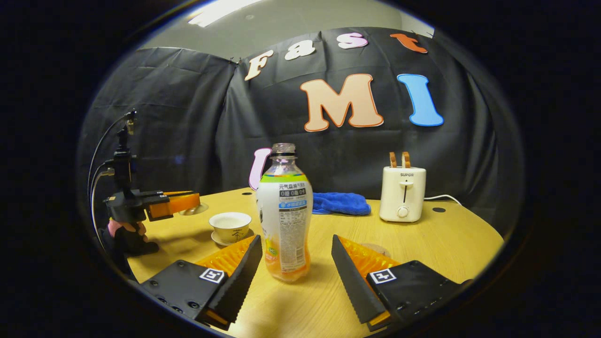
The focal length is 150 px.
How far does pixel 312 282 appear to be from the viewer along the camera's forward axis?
0.430ft

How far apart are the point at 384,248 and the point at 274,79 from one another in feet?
3.147

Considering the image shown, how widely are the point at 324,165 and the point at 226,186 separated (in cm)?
65.4

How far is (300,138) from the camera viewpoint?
2.084 ft

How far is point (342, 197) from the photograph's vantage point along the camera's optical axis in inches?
15.27

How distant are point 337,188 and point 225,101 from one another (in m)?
1.045

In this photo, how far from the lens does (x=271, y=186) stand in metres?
0.123

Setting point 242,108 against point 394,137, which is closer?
point 394,137

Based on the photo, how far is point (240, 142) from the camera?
2.651 feet

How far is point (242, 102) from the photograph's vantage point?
0.809m

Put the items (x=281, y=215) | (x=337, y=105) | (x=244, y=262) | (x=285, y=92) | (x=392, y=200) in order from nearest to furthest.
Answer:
(x=244, y=262)
(x=281, y=215)
(x=392, y=200)
(x=337, y=105)
(x=285, y=92)

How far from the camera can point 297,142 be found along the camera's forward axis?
2.125 feet

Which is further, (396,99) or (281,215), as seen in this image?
(396,99)

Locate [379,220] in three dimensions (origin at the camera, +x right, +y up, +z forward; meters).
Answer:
(0.180, -0.123, 0.297)

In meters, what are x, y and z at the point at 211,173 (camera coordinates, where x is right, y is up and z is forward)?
(-0.609, -0.005, 0.903)

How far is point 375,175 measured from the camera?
0.477 m

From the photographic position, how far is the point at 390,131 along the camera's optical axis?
425 millimetres

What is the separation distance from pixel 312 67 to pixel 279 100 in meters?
0.267

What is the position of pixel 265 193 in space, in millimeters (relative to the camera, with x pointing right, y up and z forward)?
(-29, -19, 125)

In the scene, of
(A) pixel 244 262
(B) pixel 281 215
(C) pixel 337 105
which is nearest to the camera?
(A) pixel 244 262

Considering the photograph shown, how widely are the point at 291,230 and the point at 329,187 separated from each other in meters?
0.472

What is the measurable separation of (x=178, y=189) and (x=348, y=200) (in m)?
0.979

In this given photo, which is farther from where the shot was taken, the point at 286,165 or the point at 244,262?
the point at 286,165
